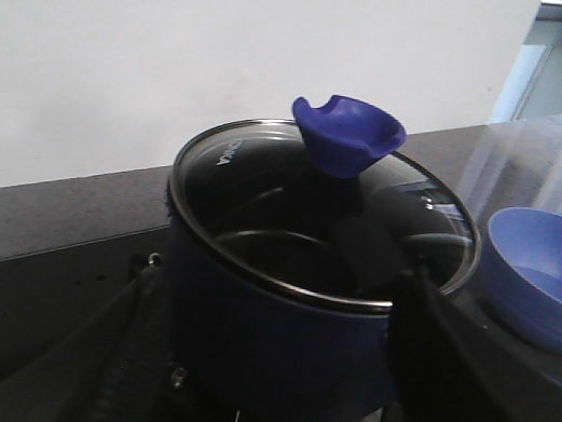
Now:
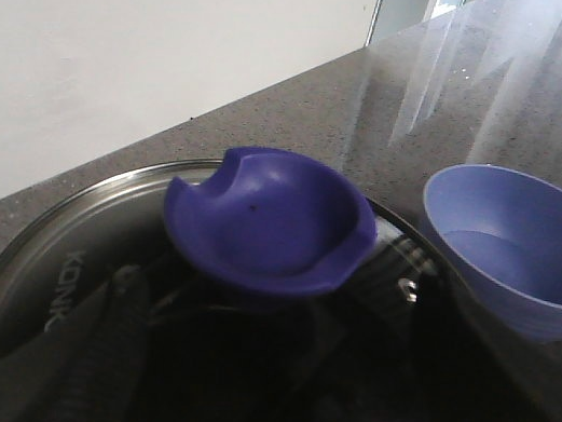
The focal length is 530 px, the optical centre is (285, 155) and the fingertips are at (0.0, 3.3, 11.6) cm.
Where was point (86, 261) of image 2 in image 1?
[244, 143]
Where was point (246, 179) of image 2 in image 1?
[336, 109]
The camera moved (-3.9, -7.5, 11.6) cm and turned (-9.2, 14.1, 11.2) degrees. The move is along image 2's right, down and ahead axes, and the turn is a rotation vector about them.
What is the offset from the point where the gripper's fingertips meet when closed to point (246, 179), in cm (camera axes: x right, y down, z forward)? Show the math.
Match in image 1: (336, 109)
Lens distortion: small
Without the rotation = (336, 109) rotated by (9.2, -14.1, -11.2) degrees = (186, 24)
Parallax in y = 24 - 179 = -155 px
Pixels from centre = 24 - 155 = -131 px
Depth = (focal length · move down - pixels from centre · move ahead) / parallax = (530 · (-7.5) - (-131) · 11.6) / (-155) = (-3975 - (-1519.6)) / (-155) = -2455.4 / (-155) = 15.8 cm
Right of the camera = (x - centre x) · depth / focal length = (246 - 285) · 15.8 / 530 = -1.2 cm
Down from the camera = (y - centre y) · depth / focal length = (179 - 155) · 15.8 / 530 = 0.7 cm
From the fingertips = (right, down, depth) - fingertips = (-1.2, 0.7, 15.8) - (0.0, 3.3, 11.6) = (-1.2, -2.6, 4.2) cm
If I closed now, would that point be between the fingertips? no
